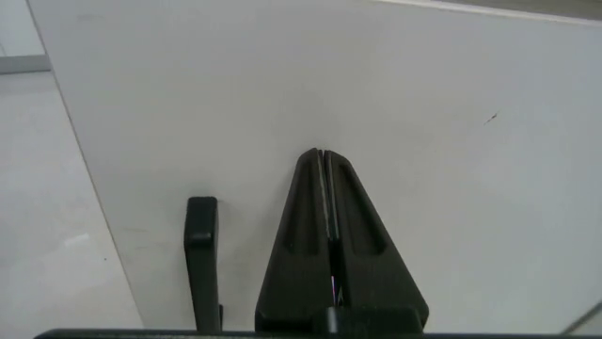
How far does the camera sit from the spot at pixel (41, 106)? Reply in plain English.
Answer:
Relative to the camera, the spot at pixel (41, 106) sits at a depth of 5.3 feet.
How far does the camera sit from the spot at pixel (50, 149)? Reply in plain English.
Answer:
Relative to the camera, the spot at pixel (50, 149) sits at a depth of 4.3 feet.
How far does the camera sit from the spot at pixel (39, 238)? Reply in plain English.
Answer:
Relative to the camera, the spot at pixel (39, 238) sits at a depth of 3.1 feet.
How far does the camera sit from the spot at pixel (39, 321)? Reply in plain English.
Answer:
Relative to the camera, the spot at pixel (39, 321) sits at a depth of 2.4 feet.
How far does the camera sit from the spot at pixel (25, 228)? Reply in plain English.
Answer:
Relative to the camera, the spot at pixel (25, 228) sits at a depth of 3.2 feet.
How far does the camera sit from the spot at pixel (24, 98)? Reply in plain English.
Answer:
Relative to the camera, the spot at pixel (24, 98) sits at a depth of 5.5 feet.
